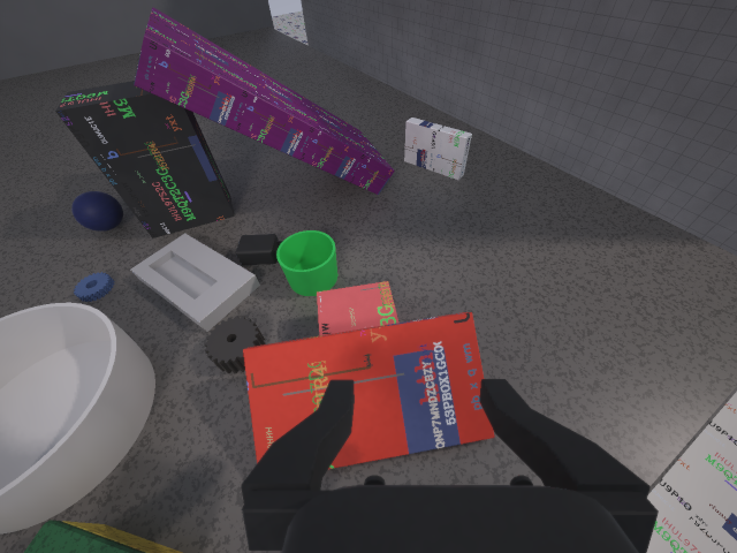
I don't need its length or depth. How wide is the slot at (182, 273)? 22 mm
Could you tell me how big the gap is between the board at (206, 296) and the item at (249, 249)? 6 mm
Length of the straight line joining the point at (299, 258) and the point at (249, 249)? 44 mm
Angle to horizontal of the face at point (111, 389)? 90°
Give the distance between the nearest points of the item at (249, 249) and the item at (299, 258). 7 mm
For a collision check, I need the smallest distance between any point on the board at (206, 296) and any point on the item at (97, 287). 21 mm
